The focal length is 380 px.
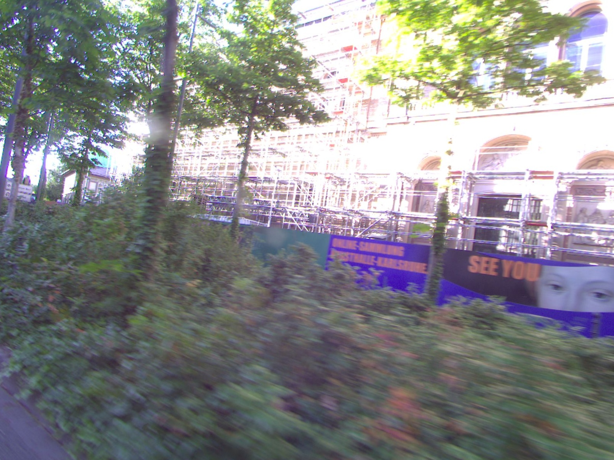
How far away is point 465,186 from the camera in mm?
16869

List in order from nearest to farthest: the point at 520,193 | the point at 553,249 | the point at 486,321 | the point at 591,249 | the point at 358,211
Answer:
the point at 486,321 < the point at 553,249 < the point at 591,249 < the point at 520,193 < the point at 358,211

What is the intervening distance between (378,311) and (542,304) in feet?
11.2

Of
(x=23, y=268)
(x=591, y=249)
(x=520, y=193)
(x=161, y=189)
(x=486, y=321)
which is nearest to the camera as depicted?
(x=161, y=189)

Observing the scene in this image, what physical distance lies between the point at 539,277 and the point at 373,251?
374 centimetres

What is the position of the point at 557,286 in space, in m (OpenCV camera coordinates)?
(4.88, 1.05, 7.17)

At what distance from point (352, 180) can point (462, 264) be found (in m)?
12.7

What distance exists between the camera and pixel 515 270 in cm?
764

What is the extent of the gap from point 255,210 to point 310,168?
224 inches

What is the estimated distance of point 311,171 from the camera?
74.2 ft

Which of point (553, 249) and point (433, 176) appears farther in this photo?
point (433, 176)

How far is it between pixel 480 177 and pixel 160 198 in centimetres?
1679

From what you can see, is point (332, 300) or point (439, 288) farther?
point (439, 288)

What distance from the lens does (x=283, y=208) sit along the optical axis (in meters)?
25.4

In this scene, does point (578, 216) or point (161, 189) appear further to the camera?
point (578, 216)

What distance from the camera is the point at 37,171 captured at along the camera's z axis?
2325 centimetres

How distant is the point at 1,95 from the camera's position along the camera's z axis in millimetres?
15249

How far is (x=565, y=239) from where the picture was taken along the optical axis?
16767mm

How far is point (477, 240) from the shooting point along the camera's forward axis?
16.3 metres

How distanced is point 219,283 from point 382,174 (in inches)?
600

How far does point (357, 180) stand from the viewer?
2259 cm

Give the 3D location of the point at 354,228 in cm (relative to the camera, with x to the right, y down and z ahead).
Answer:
(253, -9, 2028)

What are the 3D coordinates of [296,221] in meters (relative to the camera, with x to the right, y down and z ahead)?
(-0.73, -0.57, 27.68)
